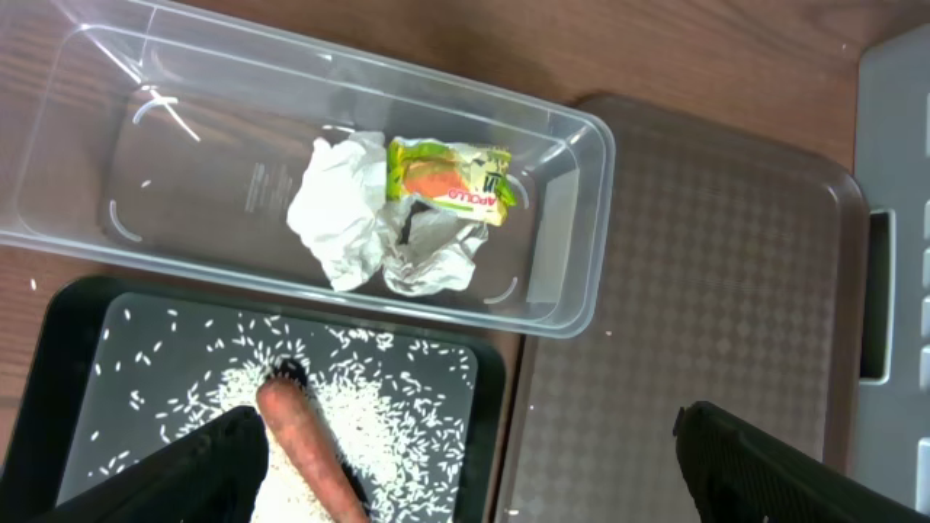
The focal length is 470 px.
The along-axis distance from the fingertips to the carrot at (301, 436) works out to 145 millimeters.
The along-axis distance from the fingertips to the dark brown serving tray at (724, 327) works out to 259 millimeters.
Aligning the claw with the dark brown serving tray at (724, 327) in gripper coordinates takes 214 millimeters to the right and 150 millimeters down.
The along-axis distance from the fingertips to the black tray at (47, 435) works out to 134 millimeters.
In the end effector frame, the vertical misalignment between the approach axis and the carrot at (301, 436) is 155 millimeters down.
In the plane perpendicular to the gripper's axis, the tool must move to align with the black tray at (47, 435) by 252 millimeters to the left and 144 millimeters down.
